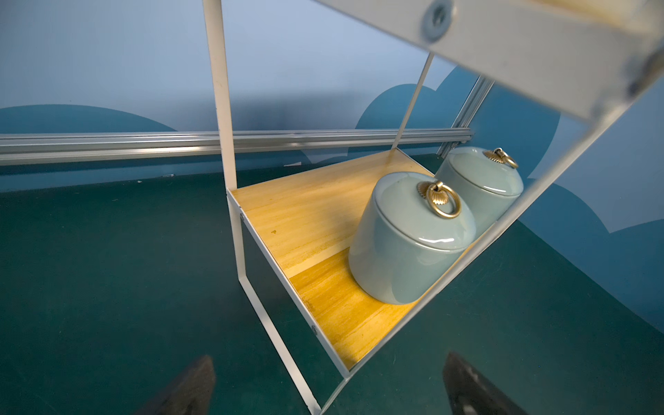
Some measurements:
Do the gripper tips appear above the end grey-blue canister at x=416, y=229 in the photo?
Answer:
No.
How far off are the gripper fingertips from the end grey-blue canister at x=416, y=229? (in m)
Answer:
About 0.086 m straight-line.
